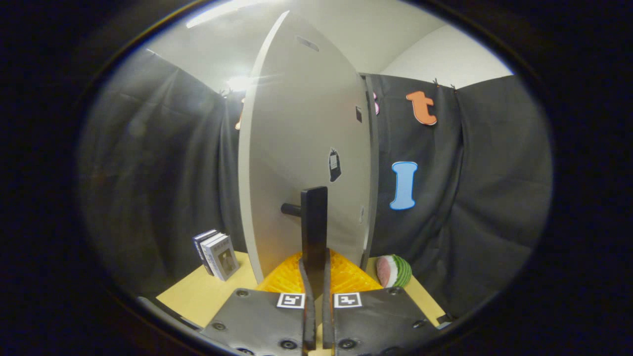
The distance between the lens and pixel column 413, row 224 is 83 centimetres.
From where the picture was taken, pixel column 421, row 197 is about 80 centimetres away.
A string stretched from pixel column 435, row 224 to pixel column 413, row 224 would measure 18 centimetres.
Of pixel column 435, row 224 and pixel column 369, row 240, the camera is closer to pixel column 369, row 240.
